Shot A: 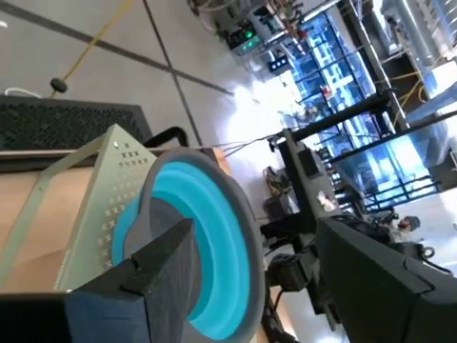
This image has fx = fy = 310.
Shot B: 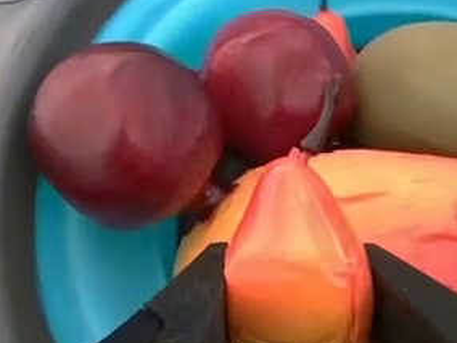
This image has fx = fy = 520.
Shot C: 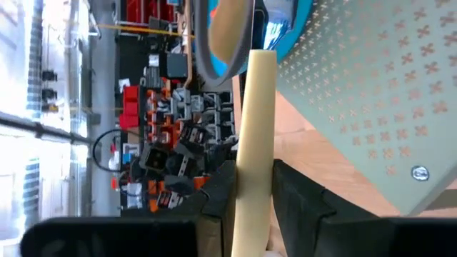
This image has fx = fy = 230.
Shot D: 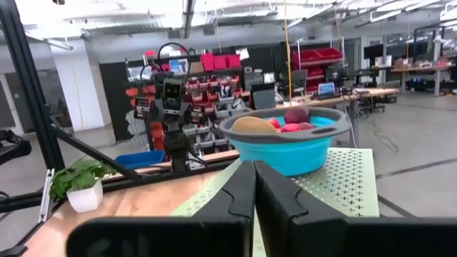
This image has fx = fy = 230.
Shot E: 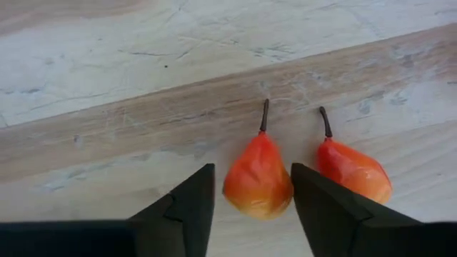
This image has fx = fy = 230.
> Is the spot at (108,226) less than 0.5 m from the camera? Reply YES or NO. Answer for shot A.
YES
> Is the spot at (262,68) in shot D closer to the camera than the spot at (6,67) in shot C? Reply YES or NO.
NO
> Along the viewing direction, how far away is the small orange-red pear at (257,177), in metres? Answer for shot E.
0.091 m
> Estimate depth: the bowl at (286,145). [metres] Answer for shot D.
0.301 m
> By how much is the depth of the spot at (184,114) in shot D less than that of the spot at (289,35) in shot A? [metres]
4.157 m
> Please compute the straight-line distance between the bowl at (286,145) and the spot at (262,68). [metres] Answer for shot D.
4.887 m
